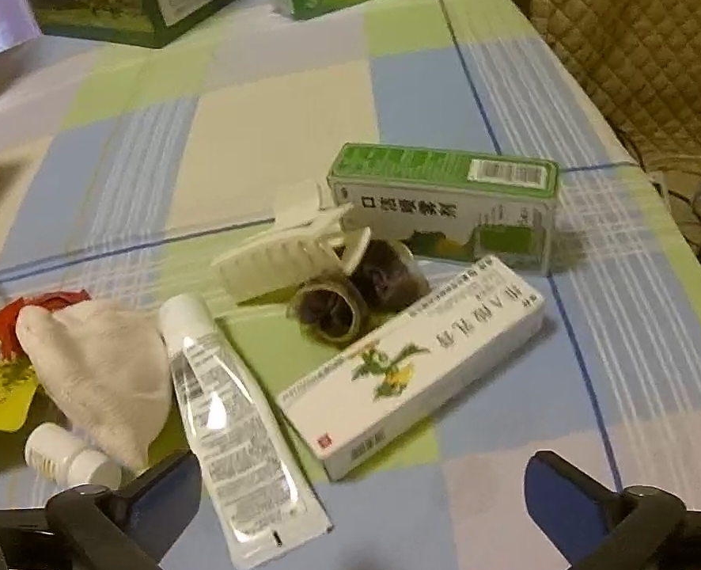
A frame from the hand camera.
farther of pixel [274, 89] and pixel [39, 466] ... pixel [274, 89]
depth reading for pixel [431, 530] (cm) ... 23
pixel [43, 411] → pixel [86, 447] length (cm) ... 6
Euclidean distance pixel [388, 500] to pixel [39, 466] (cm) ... 17
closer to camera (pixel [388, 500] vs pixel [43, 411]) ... pixel [388, 500]
